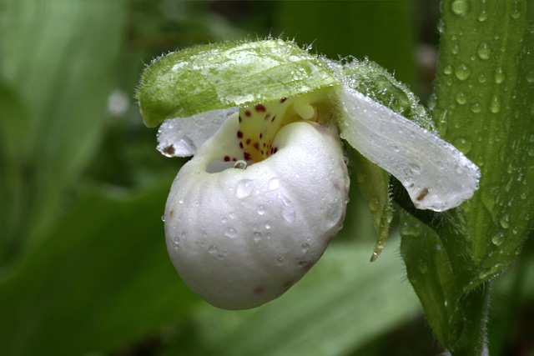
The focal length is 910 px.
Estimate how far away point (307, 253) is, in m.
0.074
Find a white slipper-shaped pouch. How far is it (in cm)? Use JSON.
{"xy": [256, 213], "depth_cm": 7.2}
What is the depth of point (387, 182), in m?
0.078
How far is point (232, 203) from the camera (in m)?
0.072
